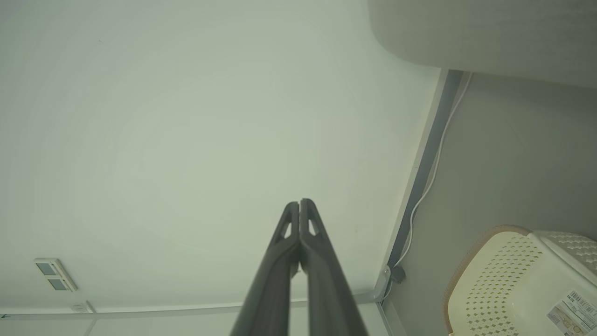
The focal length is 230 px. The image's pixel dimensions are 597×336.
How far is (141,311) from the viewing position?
0.876m

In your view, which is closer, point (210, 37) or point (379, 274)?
point (210, 37)

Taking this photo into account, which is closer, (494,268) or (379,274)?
(494,268)

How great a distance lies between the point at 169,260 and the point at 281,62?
73.9 cm

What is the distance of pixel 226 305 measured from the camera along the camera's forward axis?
924 mm

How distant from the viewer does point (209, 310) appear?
0.903 meters

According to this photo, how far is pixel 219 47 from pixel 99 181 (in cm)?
49.3

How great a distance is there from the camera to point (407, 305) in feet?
2.814

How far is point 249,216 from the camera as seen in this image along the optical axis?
745 millimetres

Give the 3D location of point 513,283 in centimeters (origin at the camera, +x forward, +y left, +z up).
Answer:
(41.4, -41.5, -21.8)

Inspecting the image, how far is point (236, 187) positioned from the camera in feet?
2.260

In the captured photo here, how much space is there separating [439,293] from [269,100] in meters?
0.753

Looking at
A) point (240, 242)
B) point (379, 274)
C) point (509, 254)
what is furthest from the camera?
point (379, 274)

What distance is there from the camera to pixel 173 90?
54.0 centimetres

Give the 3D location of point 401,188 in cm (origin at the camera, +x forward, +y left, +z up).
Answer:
(77.2, -35.9, -6.4)

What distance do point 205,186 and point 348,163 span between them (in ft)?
1.426

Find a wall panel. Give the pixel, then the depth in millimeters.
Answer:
(53,274), 744 millimeters

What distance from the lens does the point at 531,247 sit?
1.201 feet
